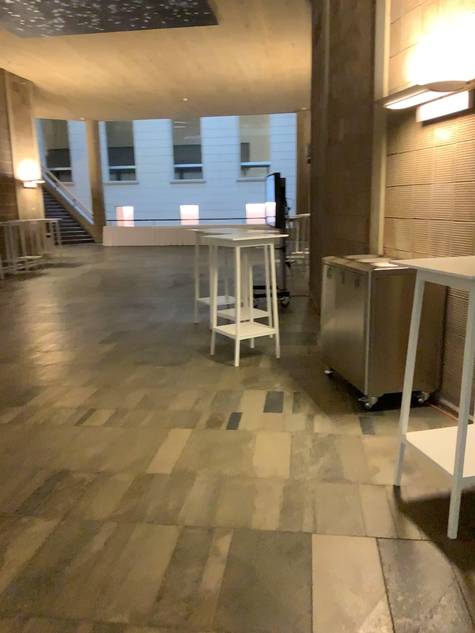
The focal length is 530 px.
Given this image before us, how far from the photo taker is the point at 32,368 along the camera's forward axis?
15.6 feet

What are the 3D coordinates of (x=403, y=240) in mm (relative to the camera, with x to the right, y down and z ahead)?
(1317, -551, 4152)

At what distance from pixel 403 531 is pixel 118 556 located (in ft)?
4.12

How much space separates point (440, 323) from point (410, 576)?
78.8 inches

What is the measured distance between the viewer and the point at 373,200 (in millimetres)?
4605

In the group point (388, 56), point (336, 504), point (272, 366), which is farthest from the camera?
point (272, 366)

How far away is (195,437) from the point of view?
336 centimetres

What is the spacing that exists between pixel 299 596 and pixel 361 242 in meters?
3.52

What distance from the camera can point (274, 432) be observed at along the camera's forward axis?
3.41 m

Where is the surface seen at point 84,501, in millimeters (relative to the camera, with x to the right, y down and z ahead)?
(-765, 966, 2639)

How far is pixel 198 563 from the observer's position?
2178 mm

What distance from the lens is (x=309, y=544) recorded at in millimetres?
2285

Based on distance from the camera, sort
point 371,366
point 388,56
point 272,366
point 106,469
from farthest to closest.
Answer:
point 272,366 → point 388,56 → point 371,366 → point 106,469

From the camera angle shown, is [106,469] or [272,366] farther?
[272,366]

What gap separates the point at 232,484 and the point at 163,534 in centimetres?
52

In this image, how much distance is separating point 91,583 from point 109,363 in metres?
2.95

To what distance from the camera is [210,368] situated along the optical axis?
15.6ft

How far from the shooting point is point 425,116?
3.71 metres

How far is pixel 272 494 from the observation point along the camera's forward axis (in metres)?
2.69

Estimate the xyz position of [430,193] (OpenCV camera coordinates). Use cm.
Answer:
(138, -83, 374)

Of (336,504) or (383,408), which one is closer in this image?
(336,504)

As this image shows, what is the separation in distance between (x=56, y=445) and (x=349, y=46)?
14.0ft

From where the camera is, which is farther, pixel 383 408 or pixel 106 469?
pixel 383 408
